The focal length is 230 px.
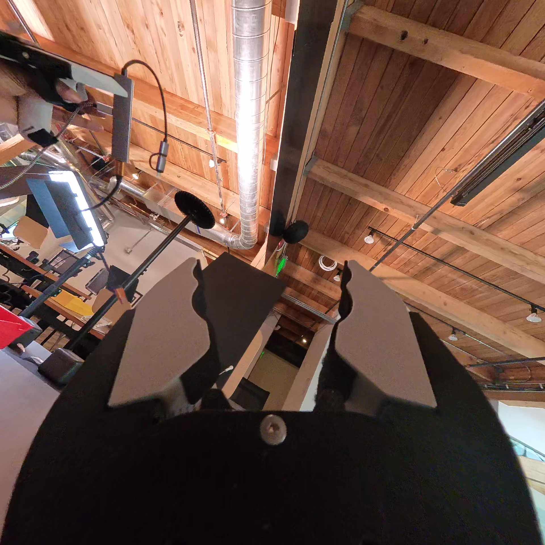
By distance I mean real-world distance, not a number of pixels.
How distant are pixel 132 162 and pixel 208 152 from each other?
1.67 m

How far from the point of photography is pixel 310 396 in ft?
14.55

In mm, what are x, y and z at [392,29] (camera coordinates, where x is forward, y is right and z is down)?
(1501, 787, -1594)

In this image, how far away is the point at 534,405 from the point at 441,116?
4755mm

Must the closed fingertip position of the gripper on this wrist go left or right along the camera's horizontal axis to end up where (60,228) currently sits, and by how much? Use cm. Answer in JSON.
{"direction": "left", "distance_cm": 88.4}

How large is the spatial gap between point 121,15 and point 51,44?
1.71 metres

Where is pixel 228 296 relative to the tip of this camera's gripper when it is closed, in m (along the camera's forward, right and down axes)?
(0.619, -0.148, 0.088)

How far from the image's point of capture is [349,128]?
2.35 metres

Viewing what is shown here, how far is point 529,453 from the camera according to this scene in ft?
12.56

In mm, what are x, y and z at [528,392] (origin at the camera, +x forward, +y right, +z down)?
(3742, 4197, 1967)

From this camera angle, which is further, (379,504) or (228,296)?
(228,296)

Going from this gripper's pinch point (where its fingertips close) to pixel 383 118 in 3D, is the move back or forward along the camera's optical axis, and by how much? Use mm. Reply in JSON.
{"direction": "forward", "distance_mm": 2006}

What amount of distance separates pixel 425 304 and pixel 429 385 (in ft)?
13.42

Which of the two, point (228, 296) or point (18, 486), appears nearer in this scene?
point (18, 486)

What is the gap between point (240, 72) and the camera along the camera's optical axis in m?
1.66

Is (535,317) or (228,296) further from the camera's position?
(535,317)

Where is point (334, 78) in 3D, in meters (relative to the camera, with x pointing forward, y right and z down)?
(2.072, 0.562, -1.761)

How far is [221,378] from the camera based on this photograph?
0.59m

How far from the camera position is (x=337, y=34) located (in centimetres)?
162.1

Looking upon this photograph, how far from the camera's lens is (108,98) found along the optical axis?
12.354ft

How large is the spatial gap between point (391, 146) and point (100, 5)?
359.1cm

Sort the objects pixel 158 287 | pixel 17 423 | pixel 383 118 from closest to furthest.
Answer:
pixel 158 287, pixel 17 423, pixel 383 118

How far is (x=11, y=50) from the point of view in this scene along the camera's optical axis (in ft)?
0.78

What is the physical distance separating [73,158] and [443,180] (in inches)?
242.04

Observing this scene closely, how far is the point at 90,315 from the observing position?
6.747ft

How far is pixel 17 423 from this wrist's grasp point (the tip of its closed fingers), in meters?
0.51

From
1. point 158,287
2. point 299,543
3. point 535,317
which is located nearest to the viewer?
point 299,543
